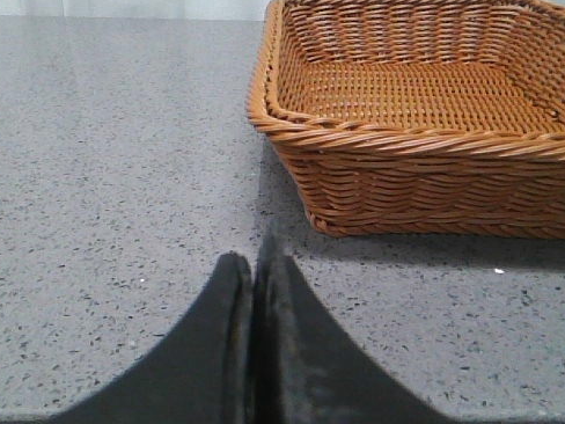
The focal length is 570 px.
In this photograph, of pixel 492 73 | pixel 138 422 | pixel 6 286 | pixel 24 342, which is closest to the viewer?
pixel 138 422

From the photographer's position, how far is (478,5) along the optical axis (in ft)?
1.66

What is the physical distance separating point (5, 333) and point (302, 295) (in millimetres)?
172

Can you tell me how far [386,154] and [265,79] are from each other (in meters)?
0.10

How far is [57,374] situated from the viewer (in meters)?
0.20

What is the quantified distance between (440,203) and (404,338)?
0.07m

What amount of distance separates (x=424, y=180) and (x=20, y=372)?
0.17m

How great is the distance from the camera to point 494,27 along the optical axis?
510mm

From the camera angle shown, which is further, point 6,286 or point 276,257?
point 6,286

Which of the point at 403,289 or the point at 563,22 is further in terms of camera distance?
the point at 563,22

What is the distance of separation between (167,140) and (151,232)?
115 millimetres

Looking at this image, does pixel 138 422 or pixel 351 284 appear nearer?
pixel 138 422

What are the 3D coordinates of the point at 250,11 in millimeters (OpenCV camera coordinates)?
(-42, -264, 729)

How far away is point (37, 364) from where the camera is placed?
20.6cm

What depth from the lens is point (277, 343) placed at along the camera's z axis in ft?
0.26

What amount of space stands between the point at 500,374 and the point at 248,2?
0.62m

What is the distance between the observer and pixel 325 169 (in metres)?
0.24

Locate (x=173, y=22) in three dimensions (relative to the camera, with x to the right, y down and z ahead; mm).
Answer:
(-141, -243, 710)

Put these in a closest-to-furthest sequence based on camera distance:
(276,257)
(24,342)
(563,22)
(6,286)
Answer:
(276,257) < (24,342) < (6,286) < (563,22)

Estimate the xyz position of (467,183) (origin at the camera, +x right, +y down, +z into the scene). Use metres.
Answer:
(0.078, -0.012, 0.245)

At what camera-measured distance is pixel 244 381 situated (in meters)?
0.08

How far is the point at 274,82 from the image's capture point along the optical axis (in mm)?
285

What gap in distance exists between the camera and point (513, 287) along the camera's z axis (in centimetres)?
25.4
